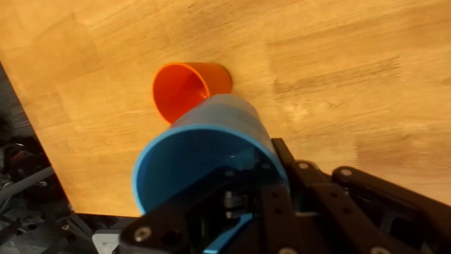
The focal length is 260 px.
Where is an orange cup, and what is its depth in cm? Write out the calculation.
Position in the image: (187, 81)
Endpoints: (154, 101), (221, 66)
Size in pixels = √((221 − 154)² + (101 − 66)²) = 76 px
Actual size ≈ 9.5 cm
Depth = focal length × actual size ÷ size in pixels = 260 × 9.5 ÷ 76 = 32.5 cm
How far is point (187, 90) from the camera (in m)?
0.350
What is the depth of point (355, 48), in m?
0.274
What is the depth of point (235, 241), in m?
0.083
